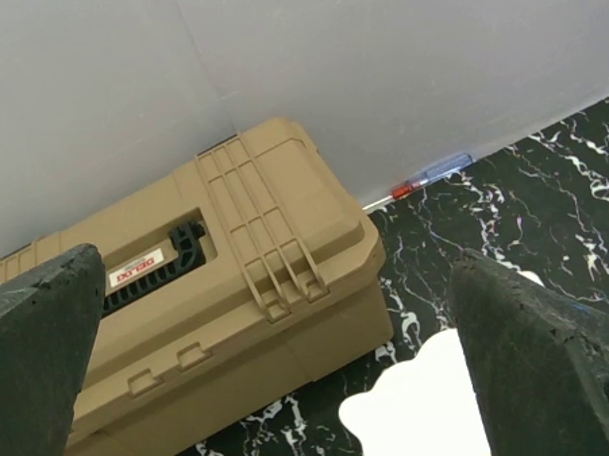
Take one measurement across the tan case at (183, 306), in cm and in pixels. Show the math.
True size ≈ 26.4 cm
Edges: (126, 199), (241, 416)
Apparent size = √((241 − 126)² + (416 − 199)²) = 246 px
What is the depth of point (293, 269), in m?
0.511
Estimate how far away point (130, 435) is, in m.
0.570
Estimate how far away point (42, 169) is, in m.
0.670
